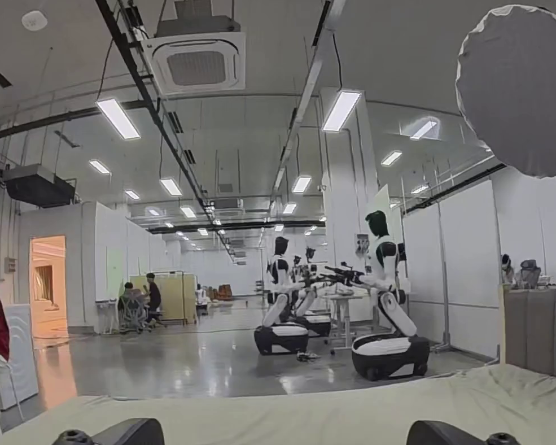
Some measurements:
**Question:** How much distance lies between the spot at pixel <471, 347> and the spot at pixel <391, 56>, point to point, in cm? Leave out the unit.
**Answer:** 545

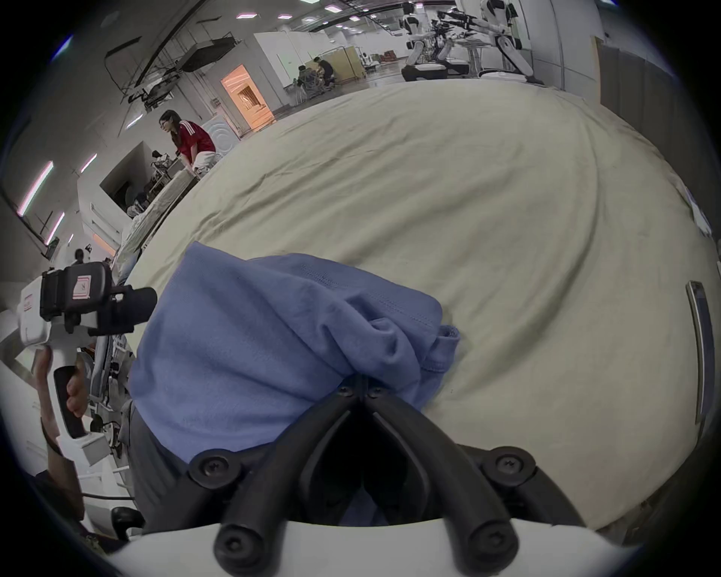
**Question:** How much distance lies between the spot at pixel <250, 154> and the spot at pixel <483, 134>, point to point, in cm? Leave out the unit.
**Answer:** 63

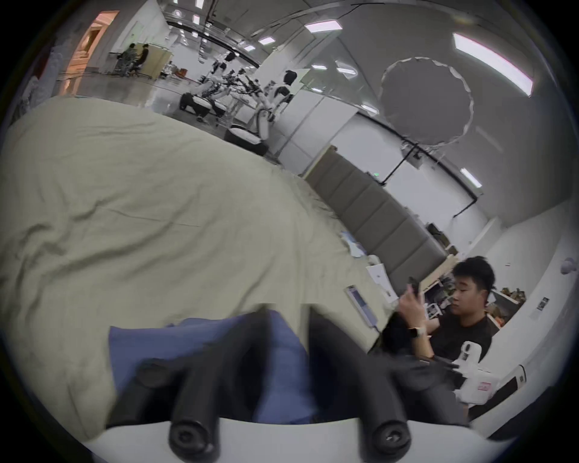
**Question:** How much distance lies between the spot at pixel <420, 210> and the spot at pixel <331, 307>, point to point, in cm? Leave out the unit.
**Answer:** 723

